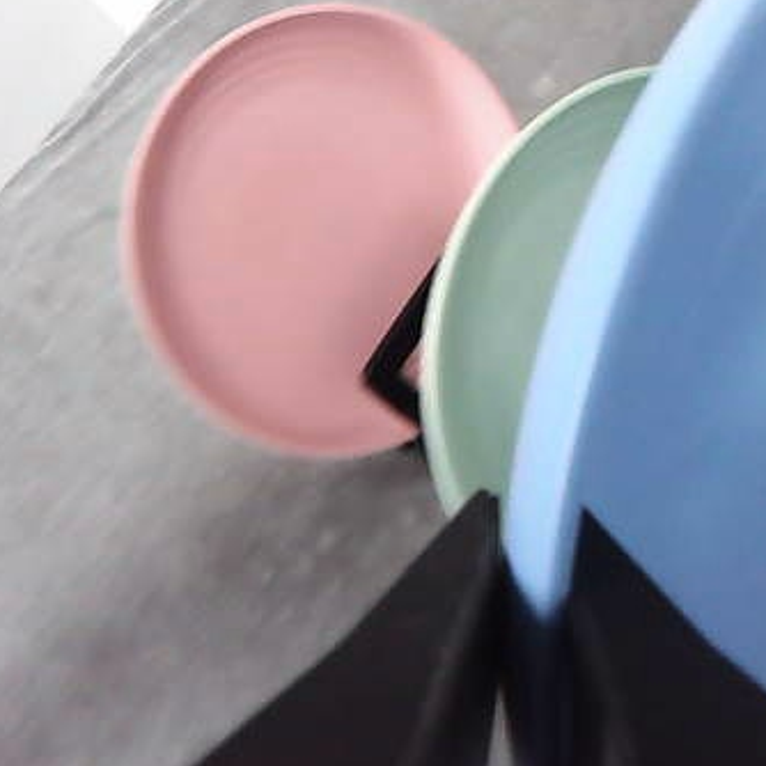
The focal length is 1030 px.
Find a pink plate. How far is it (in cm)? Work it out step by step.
Pixel: (303, 175)
Edge pixels: (230, 426), (369, 8)
Size in pixels = √((369 − 230)² + (426 − 8)²) = 441 px
Physical size ≈ 18.7 cm
Distance from the camera = focal length × physical size ÷ size in pixels = 1030 × 18.7 ÷ 441 = 43.7 cm
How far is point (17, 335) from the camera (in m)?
0.702
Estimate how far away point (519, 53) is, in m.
0.643
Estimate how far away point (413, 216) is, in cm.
49.1
